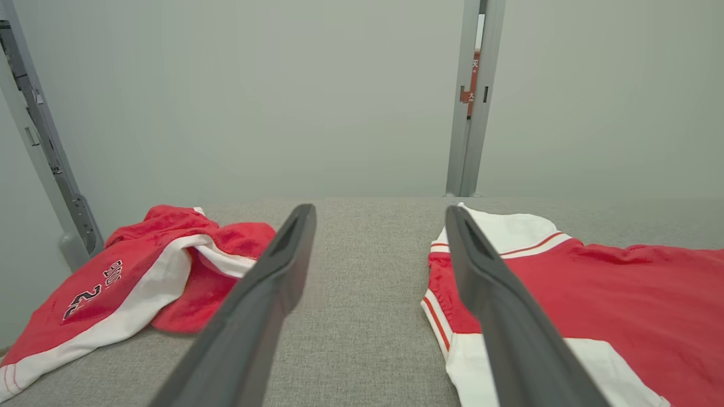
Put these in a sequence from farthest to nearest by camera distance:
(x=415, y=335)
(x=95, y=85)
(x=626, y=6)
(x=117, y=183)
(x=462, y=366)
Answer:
(x=117, y=183)
(x=95, y=85)
(x=626, y=6)
(x=415, y=335)
(x=462, y=366)

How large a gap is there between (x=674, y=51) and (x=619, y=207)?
484 millimetres

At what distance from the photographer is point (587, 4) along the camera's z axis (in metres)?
0.622

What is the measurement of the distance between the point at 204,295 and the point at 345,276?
0.129m

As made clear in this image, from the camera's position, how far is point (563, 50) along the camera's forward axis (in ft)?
2.171

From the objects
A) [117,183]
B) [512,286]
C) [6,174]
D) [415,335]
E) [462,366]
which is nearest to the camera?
[512,286]

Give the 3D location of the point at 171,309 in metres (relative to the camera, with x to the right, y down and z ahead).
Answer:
(-0.159, 0.089, 0.270)

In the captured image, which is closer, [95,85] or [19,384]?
[19,384]

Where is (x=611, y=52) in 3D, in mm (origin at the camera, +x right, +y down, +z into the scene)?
(535, -323, 658)

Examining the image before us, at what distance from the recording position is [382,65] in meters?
0.691

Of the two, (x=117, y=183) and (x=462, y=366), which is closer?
(x=462, y=366)

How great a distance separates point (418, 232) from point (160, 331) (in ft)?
0.925

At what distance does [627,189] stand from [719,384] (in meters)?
0.741

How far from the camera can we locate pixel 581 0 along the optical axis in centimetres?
61.9

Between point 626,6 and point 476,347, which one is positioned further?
point 626,6

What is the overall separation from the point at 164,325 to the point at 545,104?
80.1 centimetres

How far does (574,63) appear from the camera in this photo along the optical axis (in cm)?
67.1

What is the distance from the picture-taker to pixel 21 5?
651 millimetres

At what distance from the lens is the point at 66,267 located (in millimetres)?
641

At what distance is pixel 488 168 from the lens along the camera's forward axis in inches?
31.00

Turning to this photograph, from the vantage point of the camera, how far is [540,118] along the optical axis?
28.64 inches

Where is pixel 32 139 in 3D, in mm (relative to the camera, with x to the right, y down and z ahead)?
(-607, -118, 572)

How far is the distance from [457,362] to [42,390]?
0.311m
